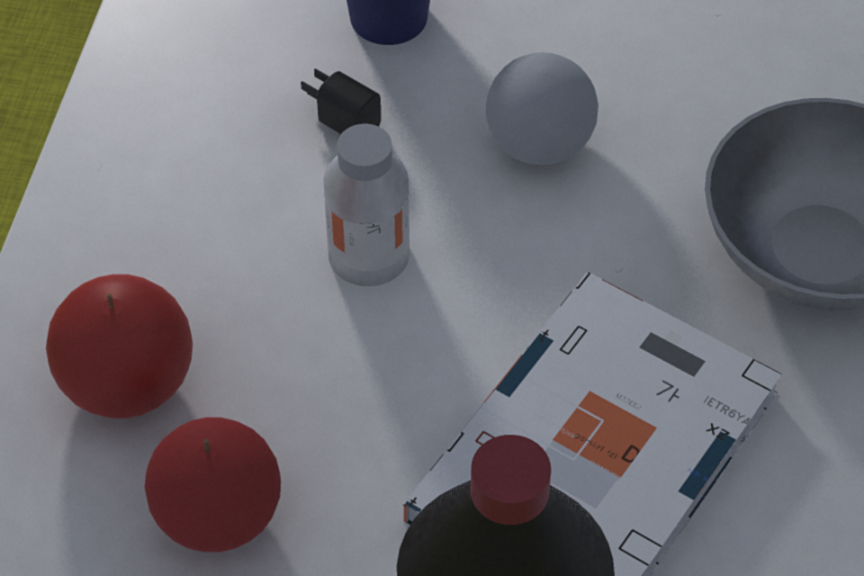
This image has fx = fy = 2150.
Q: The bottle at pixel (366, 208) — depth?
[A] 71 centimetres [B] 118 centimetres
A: [B] 118 centimetres
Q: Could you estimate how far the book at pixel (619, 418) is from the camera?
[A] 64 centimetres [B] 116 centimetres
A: [B] 116 centimetres
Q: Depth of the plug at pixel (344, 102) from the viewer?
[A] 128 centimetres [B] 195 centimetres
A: [A] 128 centimetres
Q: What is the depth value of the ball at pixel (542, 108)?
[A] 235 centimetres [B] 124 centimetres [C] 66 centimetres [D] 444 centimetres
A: [B] 124 centimetres
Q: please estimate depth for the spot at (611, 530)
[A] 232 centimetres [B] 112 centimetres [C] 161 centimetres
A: [B] 112 centimetres
